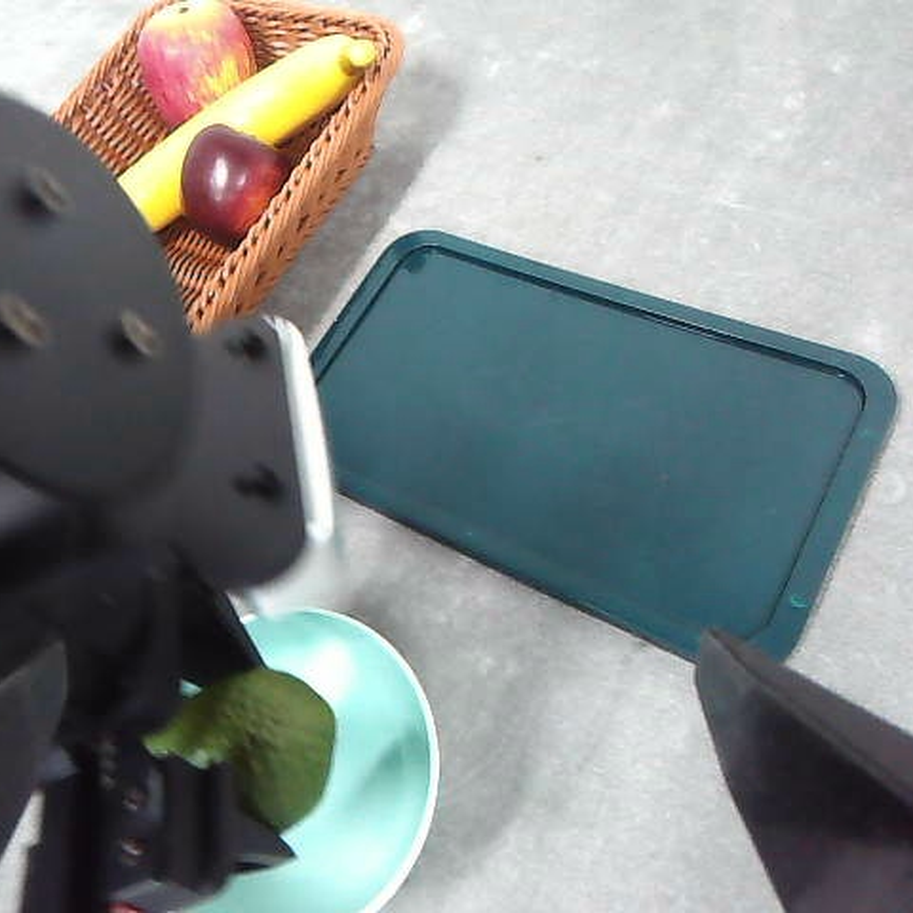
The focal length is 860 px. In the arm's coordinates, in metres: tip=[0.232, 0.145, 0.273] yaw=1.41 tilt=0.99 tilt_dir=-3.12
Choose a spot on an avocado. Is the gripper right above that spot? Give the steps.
Avocado: at (261, 738)
Spot straight below the gripper: (554, 893)
Gap right in the image ≈ -0.065 m
Gap up in the image ≈ 0.023 m
Image right, in the arm's axes = (cos(yaw), sin(yaw)) = (cos(1.41), sin(1.41)) = (0.160, 0.987)
Image up, in the arm's axes = (-sin(yaw), cos(yaw)) = (-0.987, 0.160)
Move = gap right · image right + gap up · image up = -0.065 · (0.160, 0.987) + 0.023 · (-0.987, 0.160) = (-0.033, -0.060) m
Goal = tip + move = (0.232, 0.145) + (-0.033, -0.060) = (0.199, 0.085) m
Distance to move = √((-0.033)² + (-0.060)²) = 0.068 m
Lined up (within 0.02 m)? 0.068 ≥ 0.02, so no
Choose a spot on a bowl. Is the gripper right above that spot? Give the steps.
Bowl: at (394, 763)
Spot straight below the gripper: (554, 893)
Gap right in the image ≈ -0.056 m
Gap up in the image ≈ 0.044 m
Image right, in the arm's axes = (cos(yaw), sin(yaw)) = (cos(1.41), sin(1.41)) = (0.160, 0.987)
Image up, in the arm's axes = (-sin(yaw), cos(yaw)) = (-0.987, 0.160)
Move = gap right · image right + gap up · image up = -0.056 · (0.160, 0.987) + 0.044 · (-0.987, 0.160) = (-0.052, -0.048) m
Goal = tip + move = (0.232, 0.145) + (-0.052, -0.048) = (0.180, 0.097) m
Distance to move = √((-0.052)² + (-0.048)²) = 0.071 m
Lined up (within 0.02 m)? 0.071 ≥ 0.02, so no
